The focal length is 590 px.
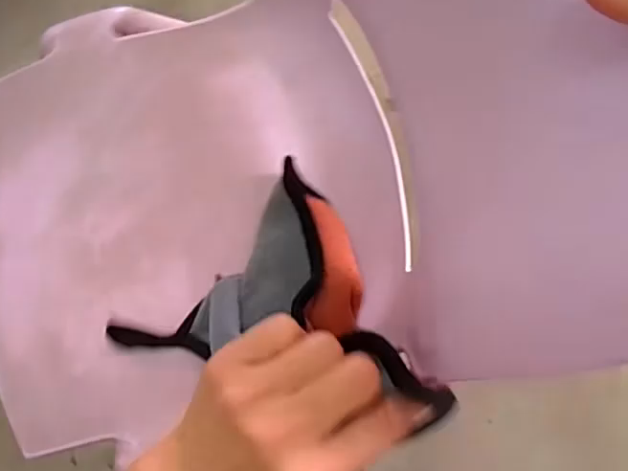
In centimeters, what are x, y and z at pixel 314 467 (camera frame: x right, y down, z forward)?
(-0.2, 9.0, 21.6)

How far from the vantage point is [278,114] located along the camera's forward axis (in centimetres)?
38.6

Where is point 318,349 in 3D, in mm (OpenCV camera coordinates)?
(1, 47, 243)

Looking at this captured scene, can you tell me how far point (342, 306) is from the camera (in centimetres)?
32.3

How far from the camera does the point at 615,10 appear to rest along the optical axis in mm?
127

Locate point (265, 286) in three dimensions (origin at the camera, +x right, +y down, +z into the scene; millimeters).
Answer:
(-27, 28, 325)

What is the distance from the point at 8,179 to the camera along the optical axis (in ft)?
1.194

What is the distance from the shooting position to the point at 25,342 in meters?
0.338

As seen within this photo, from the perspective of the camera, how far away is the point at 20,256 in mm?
352

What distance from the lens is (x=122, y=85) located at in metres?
0.379

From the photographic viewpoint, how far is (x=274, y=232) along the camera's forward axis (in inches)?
13.60

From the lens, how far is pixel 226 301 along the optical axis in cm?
32.5
